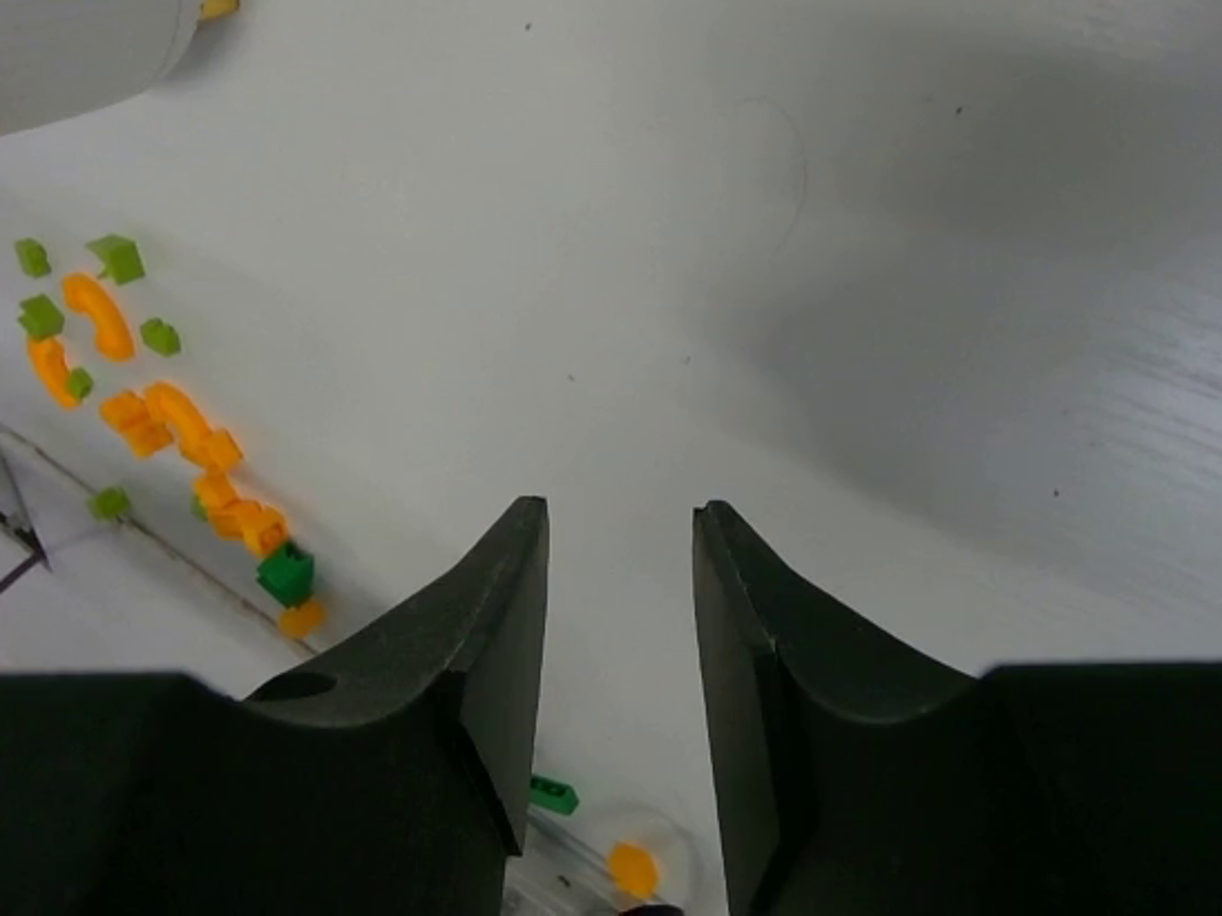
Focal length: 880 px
If this photo is mirrored horizontally, which side of the green lego at pixel (289, 570) will the green brick at pixel (41, 318) be on, right or left?
=> Right.
In a NumPy image array indexed as img[row, col] with row 0 at the top, is the row index of the green brick at pixel (41, 318) smaller than that of the green lego at pixel (289, 570)?
=> Yes.
Suppose a half-photo thumbnail must exclude the green lego at pixel (289, 570). Which half, right or left, should it show?
=> Right.
To hold on to the orange lego at pixel (86, 296) with a single half-width crop, which side should I cut away, left or right?
=> Right.
If an object at the centre and the green brick at pixel (41, 318) were listed from left to right, would the green brick at pixel (41, 318) be listed before or after the centre object?
=> Before.
